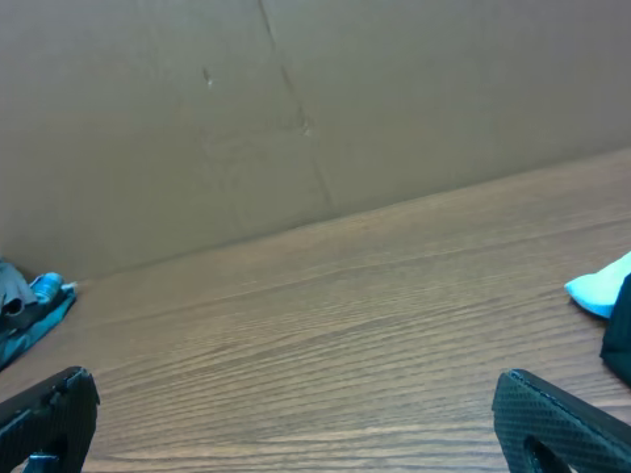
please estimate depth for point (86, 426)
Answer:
8.9 cm.
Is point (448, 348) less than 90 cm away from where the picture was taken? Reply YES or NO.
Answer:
YES.
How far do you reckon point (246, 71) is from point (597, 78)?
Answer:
44.9 cm.
